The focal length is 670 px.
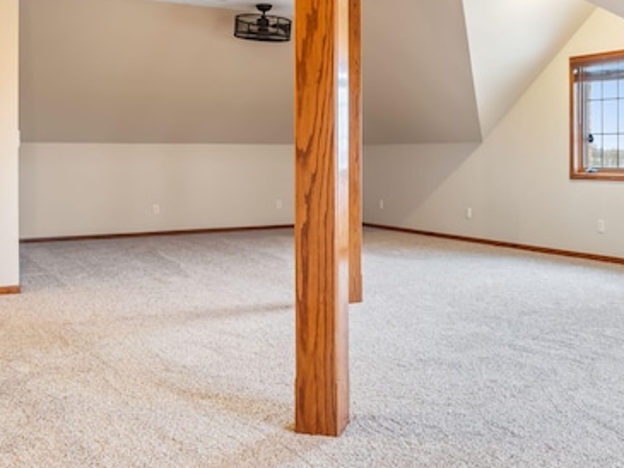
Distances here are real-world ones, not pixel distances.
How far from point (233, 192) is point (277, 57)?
2440 millimetres

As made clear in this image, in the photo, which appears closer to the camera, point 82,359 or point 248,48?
point 82,359

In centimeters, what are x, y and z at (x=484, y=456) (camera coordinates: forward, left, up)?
(241, -61, -78)

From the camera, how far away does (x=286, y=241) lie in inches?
341

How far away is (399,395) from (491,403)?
0.41 metres

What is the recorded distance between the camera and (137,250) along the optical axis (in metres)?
7.93

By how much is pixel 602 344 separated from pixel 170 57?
5.81 m

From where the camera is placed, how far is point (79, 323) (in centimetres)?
447

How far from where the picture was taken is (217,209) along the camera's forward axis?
32.2ft

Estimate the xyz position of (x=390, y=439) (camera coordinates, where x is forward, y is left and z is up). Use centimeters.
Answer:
(259, -30, -77)

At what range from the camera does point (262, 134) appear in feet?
32.1

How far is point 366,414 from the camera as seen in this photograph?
112 inches

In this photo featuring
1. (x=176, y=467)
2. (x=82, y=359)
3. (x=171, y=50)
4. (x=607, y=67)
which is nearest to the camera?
(x=176, y=467)

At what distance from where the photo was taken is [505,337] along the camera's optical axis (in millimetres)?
3970

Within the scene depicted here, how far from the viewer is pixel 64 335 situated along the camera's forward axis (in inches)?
164

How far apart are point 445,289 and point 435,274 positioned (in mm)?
684

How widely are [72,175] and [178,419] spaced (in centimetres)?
671

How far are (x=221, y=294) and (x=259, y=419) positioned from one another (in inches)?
103

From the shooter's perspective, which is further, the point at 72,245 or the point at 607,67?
the point at 72,245

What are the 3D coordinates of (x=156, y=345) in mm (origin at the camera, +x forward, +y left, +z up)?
(3929, 865, -618)

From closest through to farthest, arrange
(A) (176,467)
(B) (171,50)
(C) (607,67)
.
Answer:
(A) (176,467)
(C) (607,67)
(B) (171,50)

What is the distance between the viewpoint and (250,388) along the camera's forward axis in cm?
320

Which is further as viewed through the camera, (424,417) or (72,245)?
(72,245)
